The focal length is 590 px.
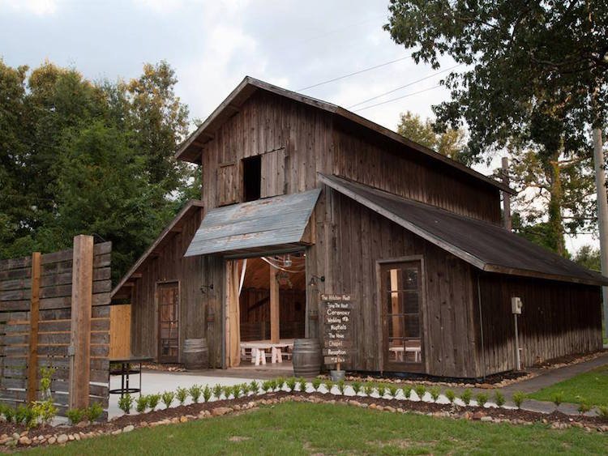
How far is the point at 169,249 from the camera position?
15.3 meters

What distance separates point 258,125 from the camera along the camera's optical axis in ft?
46.0

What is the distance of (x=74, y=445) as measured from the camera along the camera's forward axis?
5.75 metres

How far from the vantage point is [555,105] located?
582 inches

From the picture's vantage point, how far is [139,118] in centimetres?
3192

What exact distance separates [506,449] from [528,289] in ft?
28.5

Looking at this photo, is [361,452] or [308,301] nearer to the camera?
[361,452]

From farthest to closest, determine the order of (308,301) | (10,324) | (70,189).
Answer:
(70,189), (308,301), (10,324)

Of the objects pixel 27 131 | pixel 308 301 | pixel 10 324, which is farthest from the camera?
pixel 27 131

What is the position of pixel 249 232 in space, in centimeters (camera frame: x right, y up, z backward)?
(-117, -9, -1266)

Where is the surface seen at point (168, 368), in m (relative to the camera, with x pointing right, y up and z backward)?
(-3.26, -3.39, -14.27)

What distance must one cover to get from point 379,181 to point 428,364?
4.95 m

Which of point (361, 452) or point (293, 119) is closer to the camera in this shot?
point (361, 452)

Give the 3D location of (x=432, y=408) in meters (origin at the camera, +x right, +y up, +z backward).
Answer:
(1.60, -2.25, -7.39)

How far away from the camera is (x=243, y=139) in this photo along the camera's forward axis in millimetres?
14297

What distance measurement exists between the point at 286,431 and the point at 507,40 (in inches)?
342

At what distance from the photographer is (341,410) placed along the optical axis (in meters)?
7.29

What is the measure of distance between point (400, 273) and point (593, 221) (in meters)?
22.1

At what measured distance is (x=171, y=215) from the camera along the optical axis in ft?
76.0

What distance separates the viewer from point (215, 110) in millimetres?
14156

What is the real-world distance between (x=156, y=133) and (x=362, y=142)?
831 inches

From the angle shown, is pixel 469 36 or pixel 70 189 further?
pixel 70 189

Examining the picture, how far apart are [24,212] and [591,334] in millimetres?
23396
